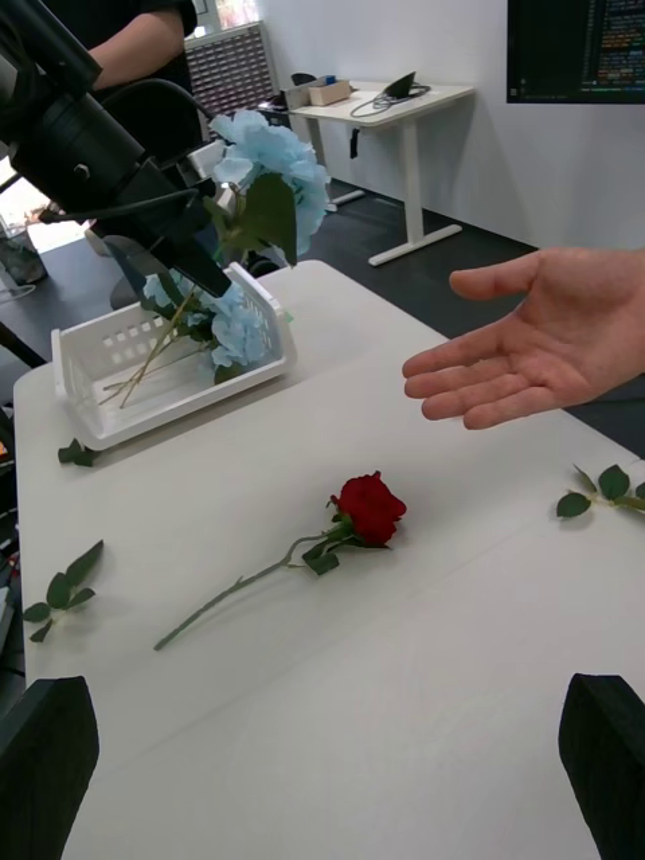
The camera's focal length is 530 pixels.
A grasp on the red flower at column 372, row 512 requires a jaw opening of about 5.4 centimetres.
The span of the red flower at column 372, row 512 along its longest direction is 7.9 centimetres.
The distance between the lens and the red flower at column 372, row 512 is 58.0 centimetres.
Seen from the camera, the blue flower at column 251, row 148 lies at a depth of 45.2 centimetres.
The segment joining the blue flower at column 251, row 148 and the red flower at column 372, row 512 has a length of 37.6 centimetres.
